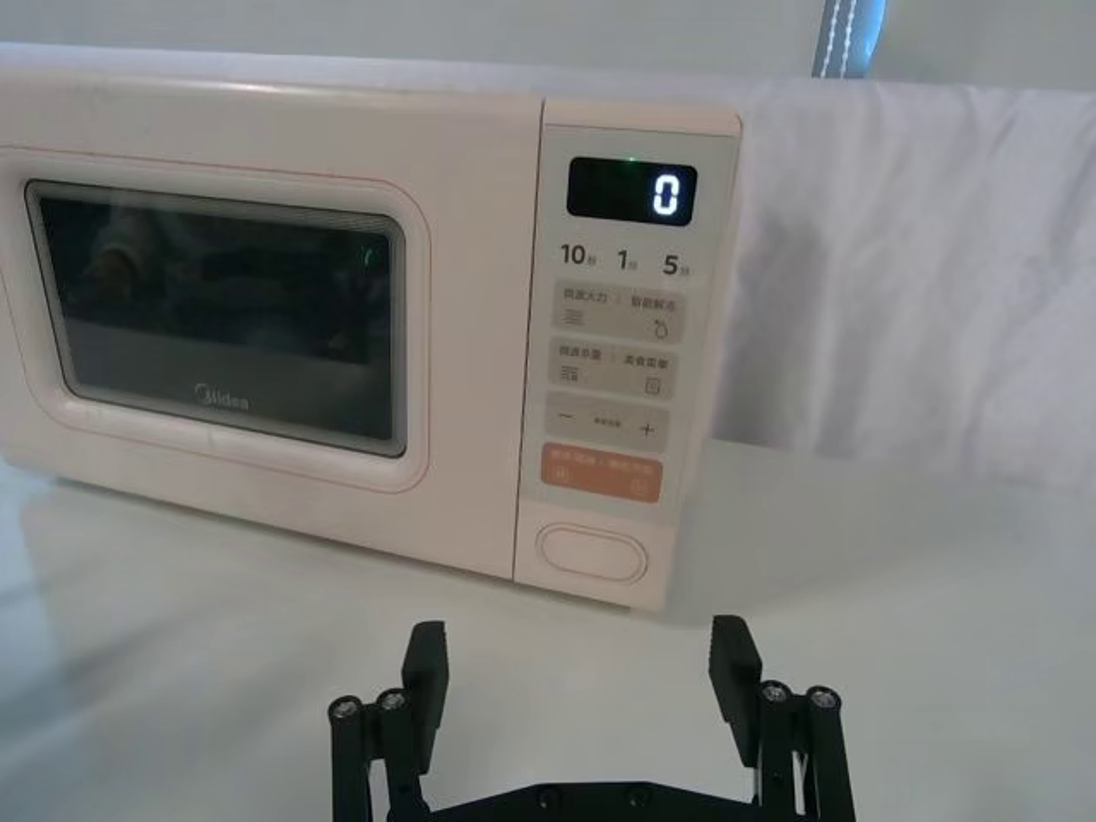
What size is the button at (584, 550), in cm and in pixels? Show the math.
True size ~ 5.7 cm
Endpoints: (536, 541), (646, 563)
Size in the image = sqrt((646 - 536)**2 + (563 - 541)**2) = 112 px
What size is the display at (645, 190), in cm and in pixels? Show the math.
True size ~ 5.1 cm
Endpoints: (569, 183), (694, 196)
Size in the image = sqrt((694 - 569)**2 + (196 - 183)**2) = 126 px
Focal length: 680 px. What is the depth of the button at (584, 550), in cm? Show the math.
Depth = focal length * true size / size in the image = 680 * 5.7 / 112 = 34.6 cm
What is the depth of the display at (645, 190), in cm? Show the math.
Depth = focal length * true size / size in the image = 680 * 5.1 / 126 = 27.5 cm
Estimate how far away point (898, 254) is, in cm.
58.4
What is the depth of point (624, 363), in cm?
30.4
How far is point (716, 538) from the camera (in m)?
0.45
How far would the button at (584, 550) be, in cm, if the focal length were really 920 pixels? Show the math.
Depth = focal length * true size / size in the image = 920 * 5.7 / 112 = 46.8 cm
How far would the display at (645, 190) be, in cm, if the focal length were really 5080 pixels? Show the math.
Depth = focal length * true size / size in the image = 5080 * 5.1 / 126 = 205.6 cm
